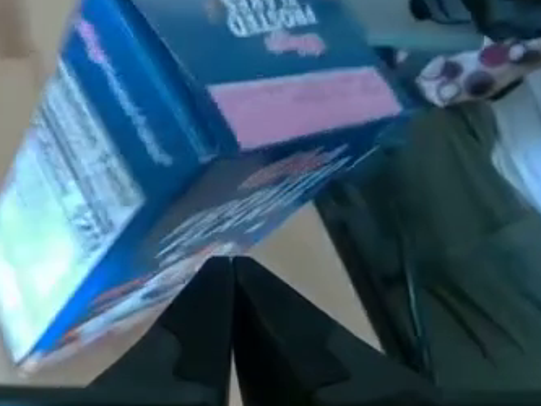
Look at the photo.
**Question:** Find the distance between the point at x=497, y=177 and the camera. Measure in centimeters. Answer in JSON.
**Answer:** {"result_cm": 68.0}

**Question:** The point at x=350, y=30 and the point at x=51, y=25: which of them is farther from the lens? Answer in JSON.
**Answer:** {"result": "point at x=51, y=25"}

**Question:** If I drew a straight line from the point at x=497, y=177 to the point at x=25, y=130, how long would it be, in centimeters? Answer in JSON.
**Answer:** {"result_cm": 60.3}

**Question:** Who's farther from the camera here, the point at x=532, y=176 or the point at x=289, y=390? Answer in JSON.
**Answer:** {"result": "point at x=532, y=176"}

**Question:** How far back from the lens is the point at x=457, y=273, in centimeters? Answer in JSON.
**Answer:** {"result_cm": 64.6}

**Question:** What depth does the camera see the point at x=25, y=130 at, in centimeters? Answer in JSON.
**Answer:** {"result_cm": 20.4}

